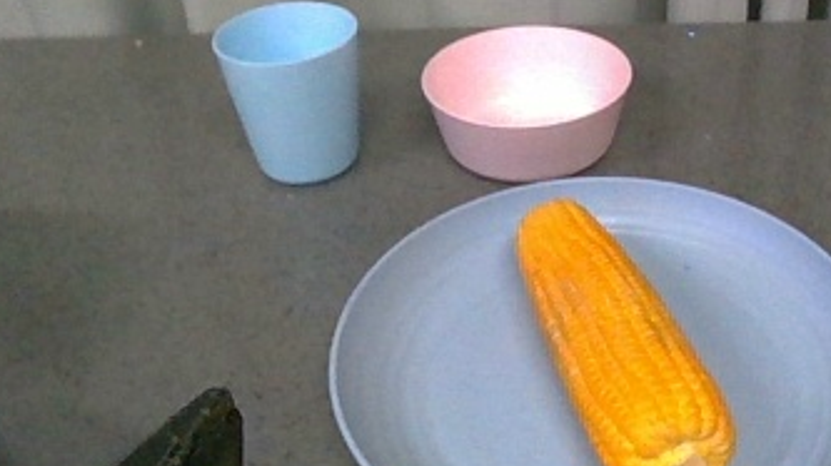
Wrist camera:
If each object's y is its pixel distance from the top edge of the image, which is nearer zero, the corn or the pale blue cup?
the pale blue cup

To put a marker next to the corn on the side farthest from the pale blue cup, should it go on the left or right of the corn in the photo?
right

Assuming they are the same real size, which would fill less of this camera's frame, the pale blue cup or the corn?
the pale blue cup

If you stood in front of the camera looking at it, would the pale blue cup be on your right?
yes

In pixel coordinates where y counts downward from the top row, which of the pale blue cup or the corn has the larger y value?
the corn

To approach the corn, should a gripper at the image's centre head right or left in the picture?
right

